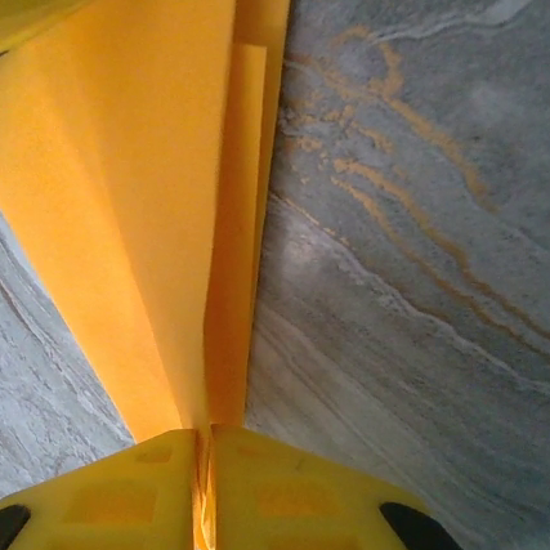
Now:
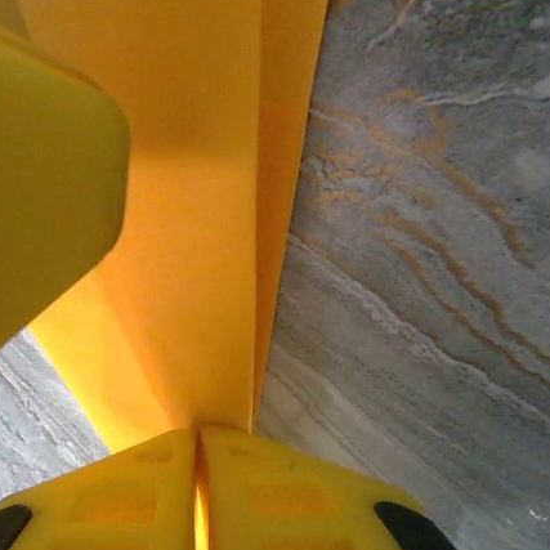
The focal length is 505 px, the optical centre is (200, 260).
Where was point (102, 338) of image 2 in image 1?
[101, 290]
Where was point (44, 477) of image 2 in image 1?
[69, 425]
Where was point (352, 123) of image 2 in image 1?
[309, 65]
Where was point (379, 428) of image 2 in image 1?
[353, 382]
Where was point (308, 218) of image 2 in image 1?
[274, 167]
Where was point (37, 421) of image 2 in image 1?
[60, 371]
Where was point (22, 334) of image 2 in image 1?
[39, 286]
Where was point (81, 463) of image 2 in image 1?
[98, 411]
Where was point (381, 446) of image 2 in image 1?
[356, 400]
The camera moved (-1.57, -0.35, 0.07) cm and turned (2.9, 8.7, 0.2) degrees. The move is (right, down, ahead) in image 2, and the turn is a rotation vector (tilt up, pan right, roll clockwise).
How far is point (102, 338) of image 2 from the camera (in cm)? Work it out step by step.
In image 1: (101, 290)
Lens distortion: small
Corrected for the turn = (101, 290) rotated by (-2.9, -8.7, -0.2) degrees = (18, 318)
Disparity in x = 18 - 102 = -84 px
Pixels from centre = 18 - 200 = -182 px
Depth = (focal length × move right - pixels from centre × move ahead) / disparity = (505 × (-1.57) - (-182) × 0.07) / (-84) = (-792.85 - (-12.74)) / (-84) = -780.11 / (-84) = 9.3 cm
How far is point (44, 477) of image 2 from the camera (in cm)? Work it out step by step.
In image 1: (69, 425)
Lens distortion: small
Corrected for the turn = (69, 425) rotated by (-2.9, -8.7, -0.2) degrees = (-20, 464)
Disparity in x = -20 - 44 = -64 px
Pixels from centre = -20 - 200 = -220 px
Depth = (focal length × move right - pixels from centre × move ahead) / disparity = (505 × (-1.57) - (-220) × 0.07) / (-64) = (-792.85 - (-15.4)) / (-64) = -777.45 / (-64) = 12.1 cm
